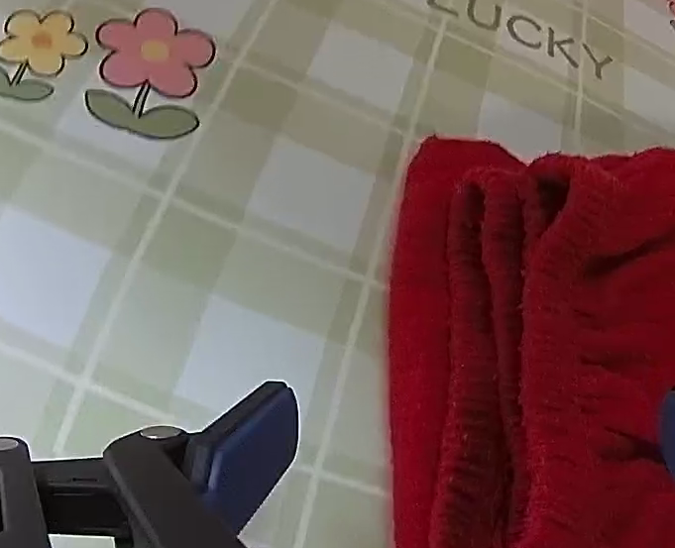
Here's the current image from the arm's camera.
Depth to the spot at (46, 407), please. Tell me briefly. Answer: Around 17.9 cm.
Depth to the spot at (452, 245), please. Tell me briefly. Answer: About 23.1 cm from the camera.
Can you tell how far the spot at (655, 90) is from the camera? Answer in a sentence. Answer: The spot at (655, 90) sits about 33.9 cm away.
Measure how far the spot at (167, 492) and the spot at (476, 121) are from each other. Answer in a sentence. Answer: That's roughly 21.8 cm.
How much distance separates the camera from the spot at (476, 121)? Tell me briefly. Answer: Somewhere near 27.6 cm.
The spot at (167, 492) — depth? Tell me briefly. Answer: Close to 8.8 cm.
